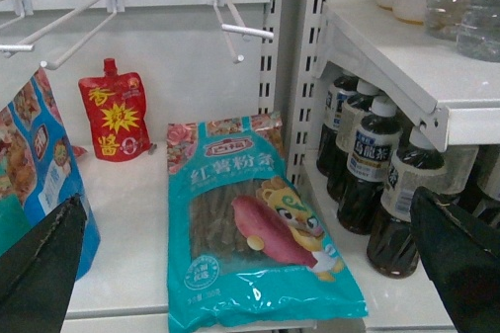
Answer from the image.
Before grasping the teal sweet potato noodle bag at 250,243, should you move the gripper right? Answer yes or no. Yes
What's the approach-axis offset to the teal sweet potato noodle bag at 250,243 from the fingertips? 0.241 metres along the approach axis.
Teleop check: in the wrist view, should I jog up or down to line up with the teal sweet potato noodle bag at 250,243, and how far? It's 0.274 metres down.
